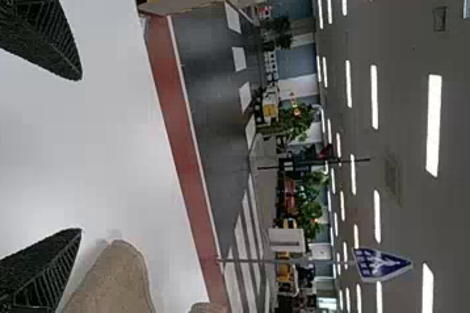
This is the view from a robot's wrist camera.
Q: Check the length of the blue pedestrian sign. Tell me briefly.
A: Best guess, 0.52 m.
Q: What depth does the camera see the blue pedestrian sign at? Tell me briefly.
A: About 2.83 m from the camera.
